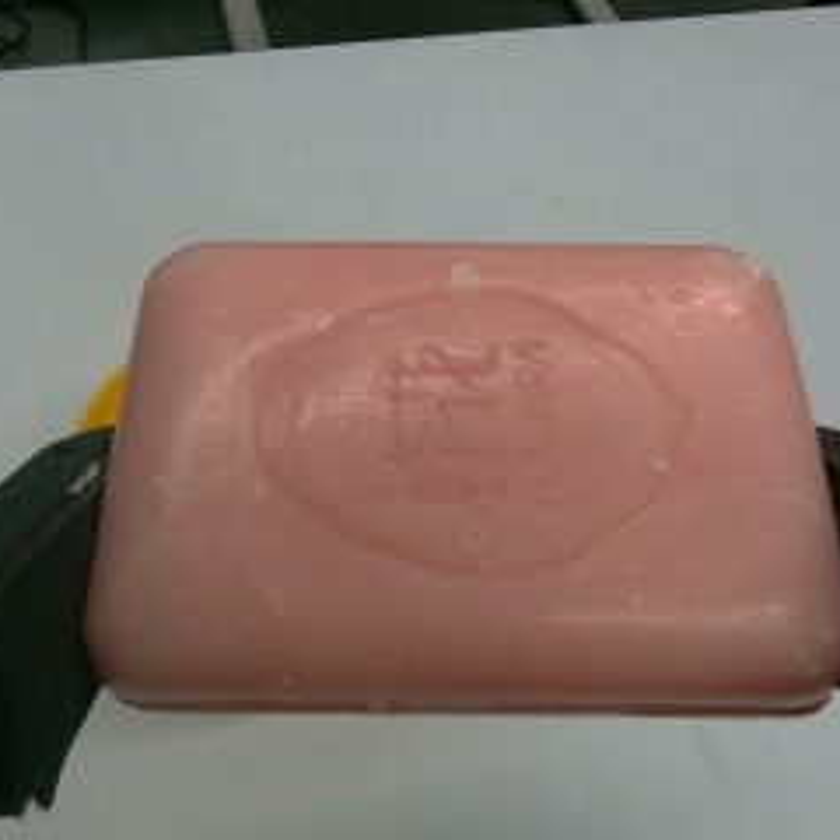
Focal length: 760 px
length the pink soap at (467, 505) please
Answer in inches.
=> 2.9 in
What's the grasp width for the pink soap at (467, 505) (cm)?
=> 4.9 cm
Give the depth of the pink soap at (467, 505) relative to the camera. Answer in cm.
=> 7.4 cm
